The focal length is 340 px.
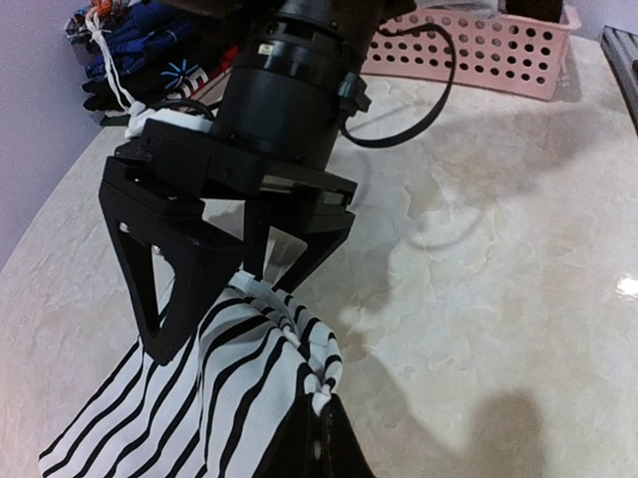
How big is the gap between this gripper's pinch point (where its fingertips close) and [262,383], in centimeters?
7.0

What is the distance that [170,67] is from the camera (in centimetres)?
33.2

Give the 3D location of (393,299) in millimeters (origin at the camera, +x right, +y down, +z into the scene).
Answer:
(46, 39, 198)

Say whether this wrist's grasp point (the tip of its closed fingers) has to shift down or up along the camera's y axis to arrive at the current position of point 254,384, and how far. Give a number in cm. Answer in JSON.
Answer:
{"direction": "down", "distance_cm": 2.2}

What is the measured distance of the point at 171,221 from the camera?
4.09 inches

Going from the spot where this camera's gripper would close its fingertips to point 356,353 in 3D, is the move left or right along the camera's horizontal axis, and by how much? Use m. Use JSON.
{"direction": "right", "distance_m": 0.022}

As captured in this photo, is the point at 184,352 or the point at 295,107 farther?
the point at 184,352

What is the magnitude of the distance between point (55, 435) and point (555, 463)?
0.360 meters

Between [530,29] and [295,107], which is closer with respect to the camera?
[295,107]

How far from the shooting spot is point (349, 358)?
18.5 centimetres

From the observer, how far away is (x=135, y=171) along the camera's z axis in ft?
0.388

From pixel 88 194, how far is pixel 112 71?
0.161 meters

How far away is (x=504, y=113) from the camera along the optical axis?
10.17 inches

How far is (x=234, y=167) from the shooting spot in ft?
0.338

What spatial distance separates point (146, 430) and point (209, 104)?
36.3 centimetres

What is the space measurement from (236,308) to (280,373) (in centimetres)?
5.4

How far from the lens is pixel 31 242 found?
1.170 feet

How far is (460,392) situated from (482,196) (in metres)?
0.134

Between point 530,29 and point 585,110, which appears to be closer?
point 530,29

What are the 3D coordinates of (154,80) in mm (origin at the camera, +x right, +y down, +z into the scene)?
(-186, -176, 331)

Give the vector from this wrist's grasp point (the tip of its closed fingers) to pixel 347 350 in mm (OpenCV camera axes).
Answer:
(17, 14, 96)

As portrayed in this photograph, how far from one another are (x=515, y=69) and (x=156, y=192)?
11.85 inches

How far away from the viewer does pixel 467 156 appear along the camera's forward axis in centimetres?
24.2

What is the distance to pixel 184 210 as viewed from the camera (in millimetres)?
108

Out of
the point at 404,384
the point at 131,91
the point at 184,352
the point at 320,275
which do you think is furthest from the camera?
the point at 131,91

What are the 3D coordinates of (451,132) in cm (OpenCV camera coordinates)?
(11.2, -8.5, 26.0)

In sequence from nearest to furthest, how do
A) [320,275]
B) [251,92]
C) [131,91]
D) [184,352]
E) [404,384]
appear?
1. [251,92]
2. [404,384]
3. [184,352]
4. [320,275]
5. [131,91]
